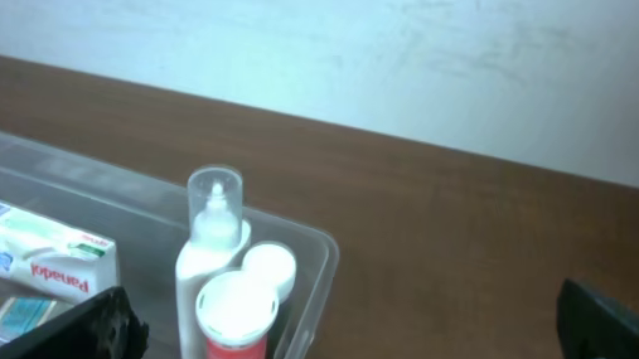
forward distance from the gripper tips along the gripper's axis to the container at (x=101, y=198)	18.4 centimetres
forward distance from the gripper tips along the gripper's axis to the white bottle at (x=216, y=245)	12.2 centimetres
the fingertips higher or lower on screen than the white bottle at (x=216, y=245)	lower
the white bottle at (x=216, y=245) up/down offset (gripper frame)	down 7.2 centimetres
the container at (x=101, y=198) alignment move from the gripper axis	left 16.7 centimetres, down 7.7 centimetres
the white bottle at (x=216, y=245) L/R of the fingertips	left
